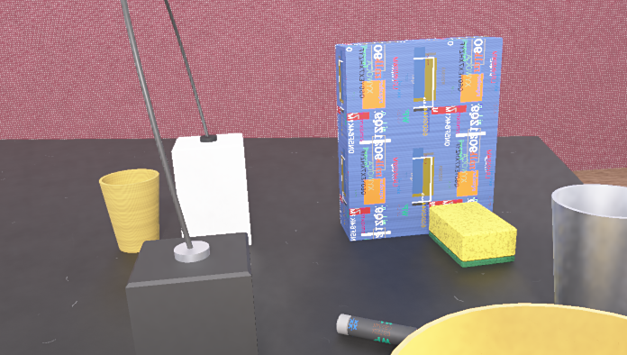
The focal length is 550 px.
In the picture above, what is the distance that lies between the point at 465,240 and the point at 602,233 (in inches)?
6.79

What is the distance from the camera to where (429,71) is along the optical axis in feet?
1.927

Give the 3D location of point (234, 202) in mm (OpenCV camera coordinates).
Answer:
(-88, 28, 611)

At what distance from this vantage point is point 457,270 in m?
0.549

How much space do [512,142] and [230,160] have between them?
25.51 inches

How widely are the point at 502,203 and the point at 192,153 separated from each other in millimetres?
409

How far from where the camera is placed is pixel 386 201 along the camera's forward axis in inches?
24.47

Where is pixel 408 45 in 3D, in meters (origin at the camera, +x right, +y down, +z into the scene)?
(0.098, -0.137, 0.576)

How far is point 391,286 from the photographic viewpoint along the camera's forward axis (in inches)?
20.55

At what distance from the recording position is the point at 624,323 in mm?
283

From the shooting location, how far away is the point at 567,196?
44.0 centimetres

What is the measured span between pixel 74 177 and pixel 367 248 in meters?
0.589

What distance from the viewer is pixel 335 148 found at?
3.501 ft

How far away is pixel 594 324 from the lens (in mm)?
291

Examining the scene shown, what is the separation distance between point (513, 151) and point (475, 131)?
408 mm

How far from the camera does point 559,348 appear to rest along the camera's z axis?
301 millimetres

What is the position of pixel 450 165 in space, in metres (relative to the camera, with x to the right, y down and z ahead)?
(0.154, -0.014, 0.620)
